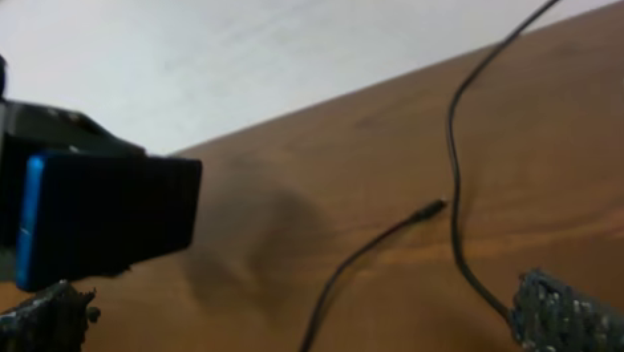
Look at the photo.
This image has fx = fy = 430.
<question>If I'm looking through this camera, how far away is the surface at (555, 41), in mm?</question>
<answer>Around 479 mm.</answer>
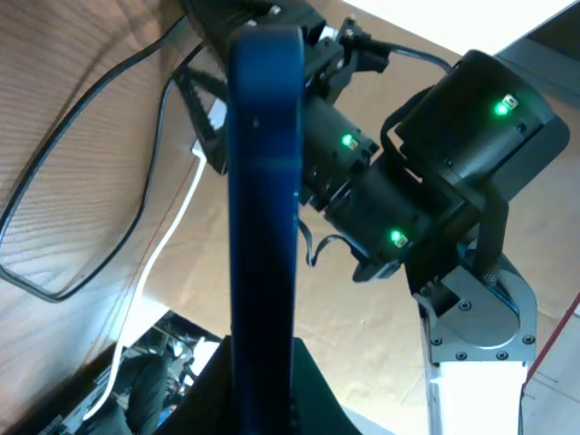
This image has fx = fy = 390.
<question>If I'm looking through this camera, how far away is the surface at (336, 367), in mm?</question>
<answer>Around 949 mm.</answer>
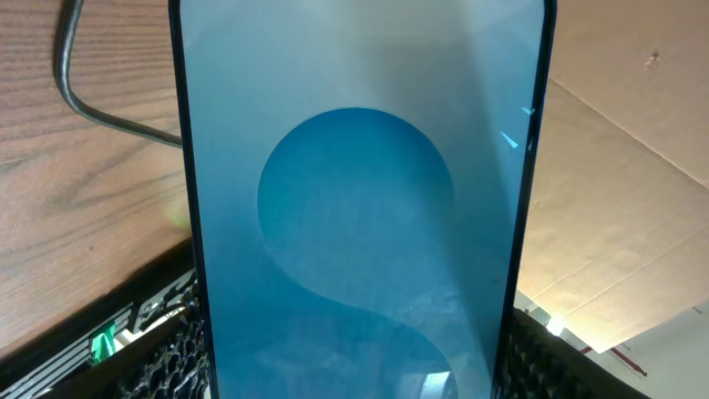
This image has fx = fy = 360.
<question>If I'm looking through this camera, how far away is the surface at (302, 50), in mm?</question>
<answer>Around 72 mm.</answer>
